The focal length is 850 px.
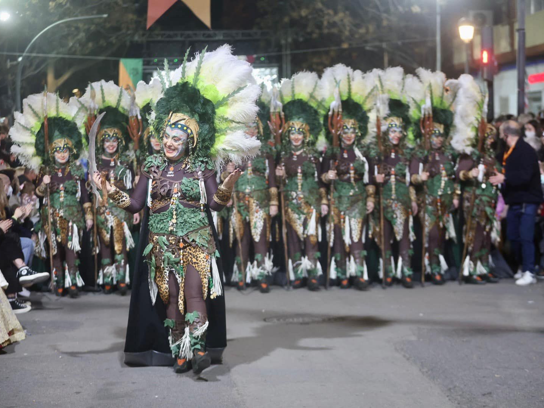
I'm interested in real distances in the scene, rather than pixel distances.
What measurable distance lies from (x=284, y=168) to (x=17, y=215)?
122 inches

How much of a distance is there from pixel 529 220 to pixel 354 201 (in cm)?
225

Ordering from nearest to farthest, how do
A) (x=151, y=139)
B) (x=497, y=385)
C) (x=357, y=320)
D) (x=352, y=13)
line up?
(x=497, y=385)
(x=357, y=320)
(x=151, y=139)
(x=352, y=13)

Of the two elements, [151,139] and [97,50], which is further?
[97,50]

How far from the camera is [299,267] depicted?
1032 cm

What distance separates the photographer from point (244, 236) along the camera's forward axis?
1034 cm

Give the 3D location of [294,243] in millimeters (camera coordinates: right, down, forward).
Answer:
(278, 480, 10318)

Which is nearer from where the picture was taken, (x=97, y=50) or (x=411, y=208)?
(x=411, y=208)

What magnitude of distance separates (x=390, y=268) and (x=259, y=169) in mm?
2029

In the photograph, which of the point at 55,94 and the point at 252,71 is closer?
the point at 252,71

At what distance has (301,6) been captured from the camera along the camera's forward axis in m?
27.0

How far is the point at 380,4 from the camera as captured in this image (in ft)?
91.2

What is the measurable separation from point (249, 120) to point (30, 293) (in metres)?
5.01

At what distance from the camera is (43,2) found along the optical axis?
13.2m

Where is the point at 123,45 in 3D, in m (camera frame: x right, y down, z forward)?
(-3.90, -4.15, 22.36)

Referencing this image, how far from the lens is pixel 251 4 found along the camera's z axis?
2779 centimetres

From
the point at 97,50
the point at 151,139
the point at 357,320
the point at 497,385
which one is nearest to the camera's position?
the point at 497,385

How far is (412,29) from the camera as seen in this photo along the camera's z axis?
2876 centimetres

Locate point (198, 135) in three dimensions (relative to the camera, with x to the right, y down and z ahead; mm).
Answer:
(-552, -521, 6425)

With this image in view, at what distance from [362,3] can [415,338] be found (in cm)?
2155

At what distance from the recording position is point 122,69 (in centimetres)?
2127

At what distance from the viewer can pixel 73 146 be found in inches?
391

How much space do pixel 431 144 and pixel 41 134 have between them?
15.2ft
